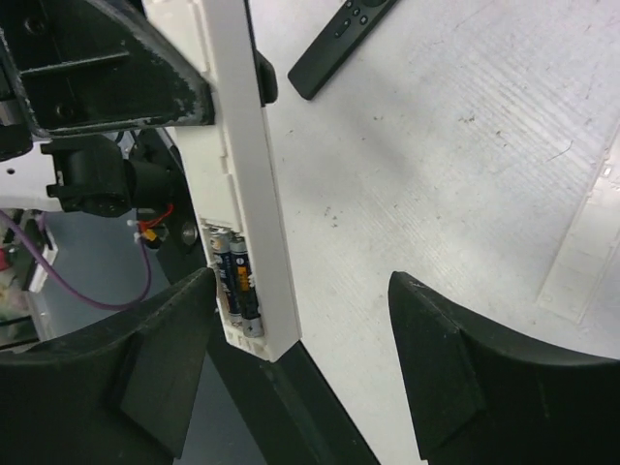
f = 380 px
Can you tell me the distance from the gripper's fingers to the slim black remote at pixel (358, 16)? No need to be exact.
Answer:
0.30 m
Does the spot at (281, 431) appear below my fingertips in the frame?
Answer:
Yes
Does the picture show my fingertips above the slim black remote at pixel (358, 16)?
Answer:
No
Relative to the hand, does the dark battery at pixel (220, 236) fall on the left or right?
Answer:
Left
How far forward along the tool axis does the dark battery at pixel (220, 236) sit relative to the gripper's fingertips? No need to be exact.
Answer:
0.01 m
